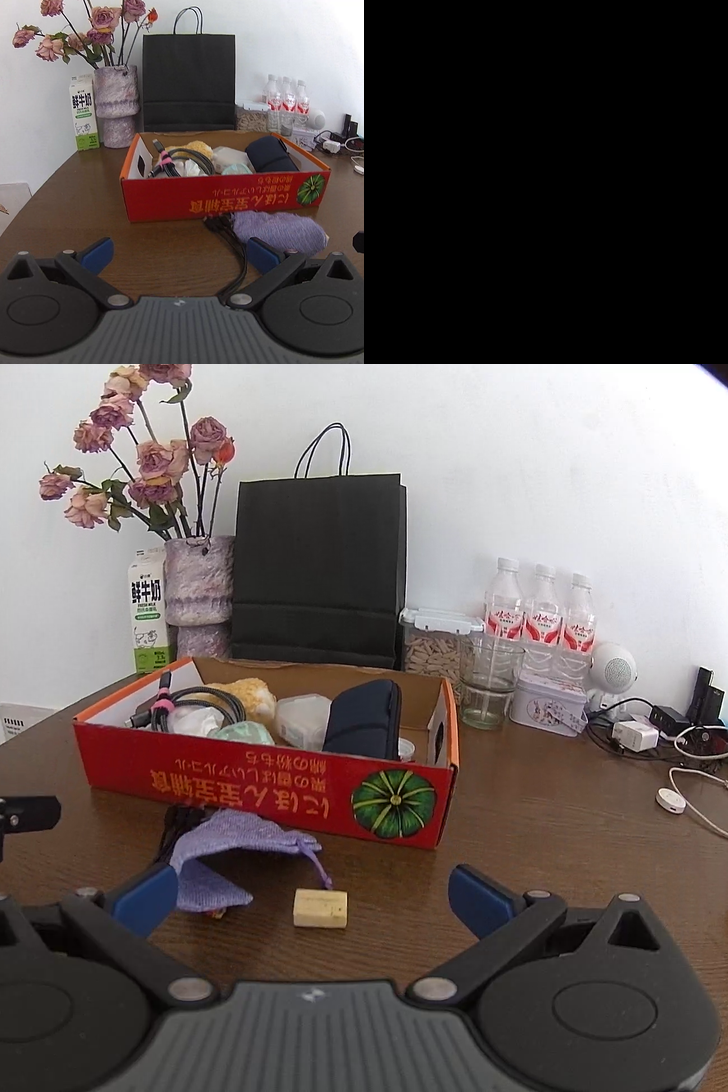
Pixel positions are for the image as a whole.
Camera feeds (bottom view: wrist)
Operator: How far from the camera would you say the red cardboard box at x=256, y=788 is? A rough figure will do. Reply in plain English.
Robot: Close to 0.31 m.
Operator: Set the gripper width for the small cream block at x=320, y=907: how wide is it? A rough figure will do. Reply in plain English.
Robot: Probably around 0.03 m.
